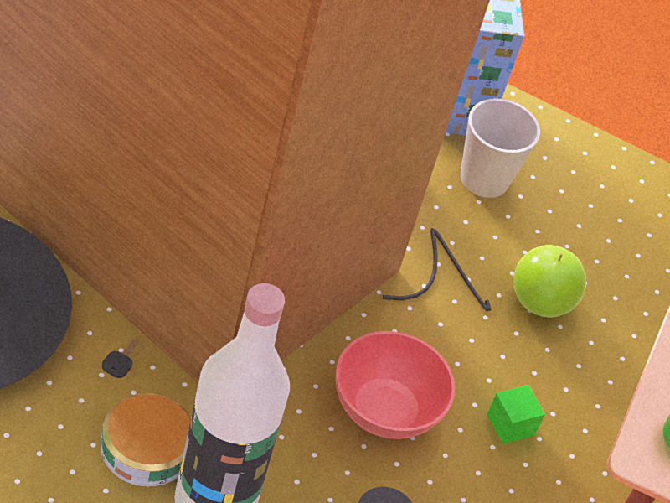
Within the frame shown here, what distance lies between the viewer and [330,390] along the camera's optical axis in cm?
172.8

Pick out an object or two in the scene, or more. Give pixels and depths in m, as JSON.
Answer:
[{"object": "cube", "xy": [516, 414], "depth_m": 1.705}, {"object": "bottle", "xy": [237, 410], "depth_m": 1.457}]

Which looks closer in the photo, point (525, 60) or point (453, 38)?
point (453, 38)

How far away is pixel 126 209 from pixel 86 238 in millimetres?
95

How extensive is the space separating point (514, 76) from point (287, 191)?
1703 millimetres

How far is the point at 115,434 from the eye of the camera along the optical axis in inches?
63.31

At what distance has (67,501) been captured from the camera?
1595 millimetres

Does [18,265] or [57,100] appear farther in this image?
[18,265]

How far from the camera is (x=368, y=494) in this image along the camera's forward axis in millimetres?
1579

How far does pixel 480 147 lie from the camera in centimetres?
187.1

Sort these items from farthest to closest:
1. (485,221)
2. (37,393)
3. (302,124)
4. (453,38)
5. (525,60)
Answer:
(525,60) → (485,221) → (37,393) → (453,38) → (302,124)

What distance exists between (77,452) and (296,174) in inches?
14.10

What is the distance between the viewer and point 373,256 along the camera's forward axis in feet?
5.743

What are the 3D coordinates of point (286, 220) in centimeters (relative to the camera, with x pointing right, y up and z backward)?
(-4.2, 2.7, -151.8)

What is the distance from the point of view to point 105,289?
5.699 feet

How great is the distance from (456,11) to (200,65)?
23.1cm

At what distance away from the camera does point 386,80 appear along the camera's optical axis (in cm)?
149.2

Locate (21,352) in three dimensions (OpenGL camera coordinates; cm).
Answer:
(-29.7, -9.5, -167.5)
